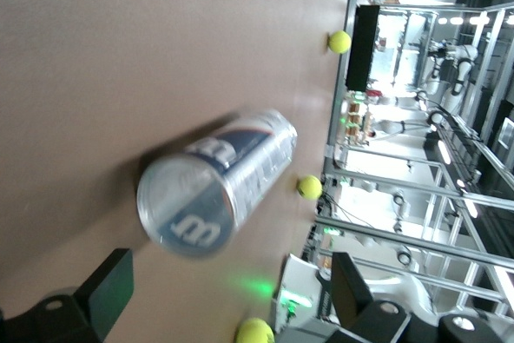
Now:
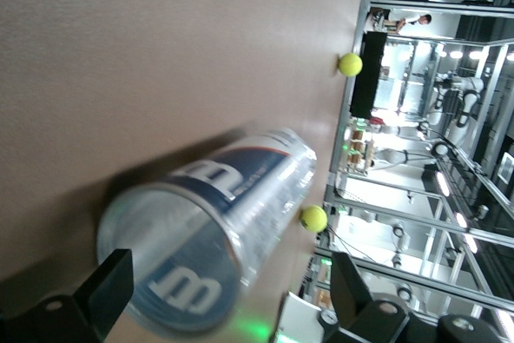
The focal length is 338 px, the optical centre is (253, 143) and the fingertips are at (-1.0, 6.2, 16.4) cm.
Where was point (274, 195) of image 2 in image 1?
[260, 164]
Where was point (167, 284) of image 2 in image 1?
[182, 226]
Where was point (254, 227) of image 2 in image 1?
[244, 187]
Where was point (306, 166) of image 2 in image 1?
[288, 142]
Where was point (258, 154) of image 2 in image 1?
[247, 133]
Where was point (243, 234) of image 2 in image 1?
[236, 191]
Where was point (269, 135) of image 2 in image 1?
[258, 117]
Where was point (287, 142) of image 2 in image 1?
[272, 123]
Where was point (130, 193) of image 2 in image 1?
[157, 163]
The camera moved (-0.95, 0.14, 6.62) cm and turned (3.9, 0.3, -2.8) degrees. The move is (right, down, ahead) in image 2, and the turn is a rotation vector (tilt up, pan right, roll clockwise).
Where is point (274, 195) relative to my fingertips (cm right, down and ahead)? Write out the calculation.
Match in image 1: (260, 164)
Lens distortion: small
Without the rotation = (260, 164) rotated by (-3.9, -0.3, 2.8) degrees = (257, 187)
Parallax in x = 257 - 274 = -17 px
Pixels from centre = 257 - 253 = 4 px
Depth = (focal length * move right - pixels from centre * move ahead) / parallax = (338 * (-0.95) - 4 * 6.62) / (-17) = (-321.1 - 26.48) / (-17) = -347.58 / (-17) = 20.4 cm
Right of the camera = (x - centre x) * depth / focal length = (274 - 253) * 20.4 / 338 = 1.3 cm
Down from the camera = (y - centre y) * depth / focal length = (195 - 143) * 20.4 / 338 = 3.1 cm
Offset = (right, down, depth) - fingertips = (1.3, 3.1, 20.4) - (-1.0, 6.2, 16.4) = (2.3, -3.1, 4.0) cm
Between the fingers? no
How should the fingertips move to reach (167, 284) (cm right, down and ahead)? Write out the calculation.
Match in image 1: (182, 226)
Lens distortion: small
Without the rotation = (182, 226) rotated by (-3.9, -0.3, 2.8) degrees = (174, 247)
Parallax in y = 247 - 284 = -37 px
Pixels from centre = 247 - 143 = 104 px
Depth = (focal length * move down - pixels from centre * move ahead) / parallax = (338 * 0.14 - 104 * 6.62) / (-37) = (47.32 - 688.48) / (-37) = -641.16 / (-37) = 17.3 cm
Right of the camera = (x - centre x) * depth / focal length = (167 - 253) * 17.3 / 338 = -4.4 cm
Down from the camera = (y - centre y) * depth / focal length = (284 - 143) * 17.3 / 338 = 7.2 cm
Offset = (right, down, depth) - fingertips = (-4.4, 7.2, 17.3) - (-1.0, 6.2, 16.4) = (-3.4, 1.0, 0.9) cm
Between the fingers? maybe
